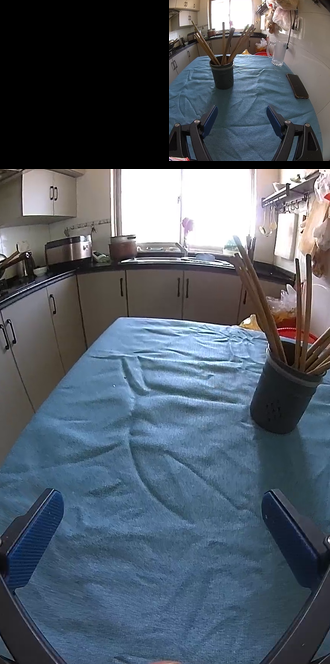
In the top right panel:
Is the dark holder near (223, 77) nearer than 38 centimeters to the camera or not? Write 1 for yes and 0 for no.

1

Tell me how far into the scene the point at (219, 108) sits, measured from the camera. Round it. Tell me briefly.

Somewhere near 20 centimeters.

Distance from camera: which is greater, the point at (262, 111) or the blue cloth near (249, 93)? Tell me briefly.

That's the blue cloth near (249, 93).

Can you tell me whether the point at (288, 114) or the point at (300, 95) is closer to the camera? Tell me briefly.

The point at (288, 114) is nearer the lens.

